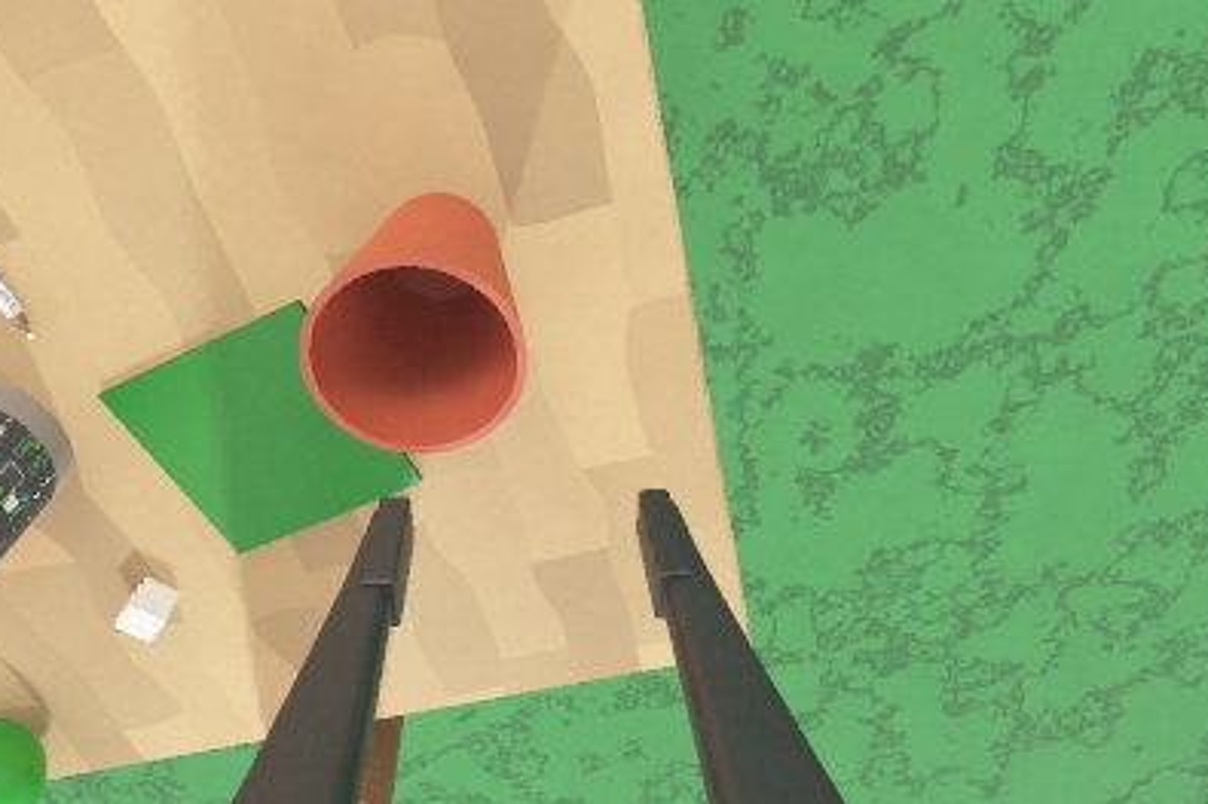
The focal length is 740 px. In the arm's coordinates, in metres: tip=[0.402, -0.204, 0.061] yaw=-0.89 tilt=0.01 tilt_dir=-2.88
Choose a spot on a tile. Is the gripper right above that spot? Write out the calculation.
Tile: pixel (255, 435)
Where the gripper would land: (521, 342)
Offset right in the picture ≈ -0.123 m
Offset up in the picture ≈ -0.092 m
Picture right, in the arm's axes = (cos(yaw), sin(yaw)) = (cos(-0.89), sin(-0.89)) = (0.629, -0.777)
Picture up, in the arm's axes = (-sin(yaw), cos(yaw)) = (0.777, 0.629)
Move = offset right × picture right + offset up × picture up = -0.123 × (0.629, -0.777) + (-0.092) × (0.777, 0.629) = (-0.149, 0.038) m
Goal = tip + move = (0.402, -0.204) + (-0.149, 0.038) = (0.253, -0.166) m
Length of the move = √((-0.149)² + 0.038²) = 0.154 m
Lined up (within 0.02 m)? 0.154 ≥ 0.02, so no
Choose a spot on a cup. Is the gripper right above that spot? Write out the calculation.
Cup: pixel (417, 331)
Where the gripper would land: (521, 342)
Offset right in the picture ≈ -0.040 m
Offset up in the picture ≈ -0.028 m
Picture right, in the arm's axes = (cos(yaw), sin(yaw)) = (cos(-0.89), sin(-0.89)) = (0.629, -0.777)
Picture up, in the arm's axes = (-sin(yaw), cos(yaw)) = (0.777, 0.629)
Move = offset right × picture right + offset up × picture up = -0.040 × (0.629, -0.777) + (-0.028) × (0.777, 0.629) = (-0.047, 0.013) m
Goal = tip + move = (0.402, -0.204) + (-0.047, 0.013) = (0.355, -0.191) m
Length of the move = √((-0.047)² + 0.013²) = 0.049 m
Lined up (within 0.02 m)? 0.049 ≥ 0.02, so no
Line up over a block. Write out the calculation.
Block: pixel (148, 609)
Where the gripper would land: (521, 342)
Offset right in the picture ≈ -0.192 m
Offset up in the picture ≈ -0.188 m
Picture right, in the arm's axes = (cos(yaw), sin(yaw)) = (cos(-0.89), sin(-0.89)) = (0.629, -0.777)
Picture up, in the arm's axes = (-sin(yaw), cos(yaw)) = (0.777, 0.629)
Move = offset right × picture right + offset up × picture up = -0.192 × (0.629, -0.777) + (-0.188) × (0.777, 0.629) = (-0.267, 0.031) m
Goal = tip + move = (0.402, -0.204) + (-0.267, 0.031) = (0.135, -0.173) m
Length of the move = √((-0.267)² + 0.031²) = 0.269 m
Lined up before the move (within 0.02 m)? 0.269 ≥ 0.02, so no
